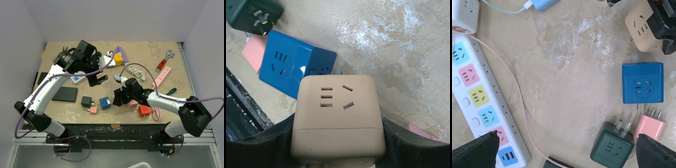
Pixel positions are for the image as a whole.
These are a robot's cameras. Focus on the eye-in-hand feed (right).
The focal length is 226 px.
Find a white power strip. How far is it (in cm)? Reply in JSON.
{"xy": [479, 103], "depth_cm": 41.7}
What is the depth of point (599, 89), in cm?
40.4
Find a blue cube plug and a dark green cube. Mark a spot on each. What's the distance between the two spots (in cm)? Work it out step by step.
Blue cube plug: pixel (642, 82), depth ≈ 33.0 cm
Dark green cube: pixel (612, 147), depth ≈ 36.0 cm
Gap in the image plane ≈ 11.0 cm
Depth gap = 36.0 − 33.0 = 3.0 cm
Distance = √(gap in the image plane² + depth gap²) = √(11.0² + 3.0²) = 11.4 cm
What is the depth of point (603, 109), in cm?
40.9
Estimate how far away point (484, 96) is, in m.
0.41
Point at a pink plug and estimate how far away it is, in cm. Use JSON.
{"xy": [650, 126], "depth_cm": 37.2}
